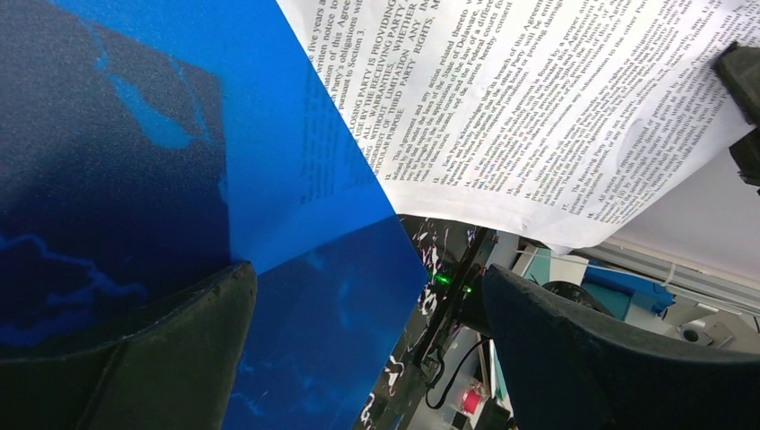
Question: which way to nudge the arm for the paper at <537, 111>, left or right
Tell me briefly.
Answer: Right, I think.

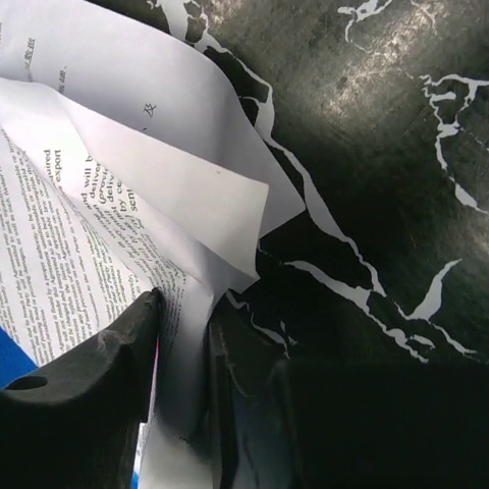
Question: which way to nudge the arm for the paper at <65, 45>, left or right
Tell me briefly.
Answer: Left, I think.

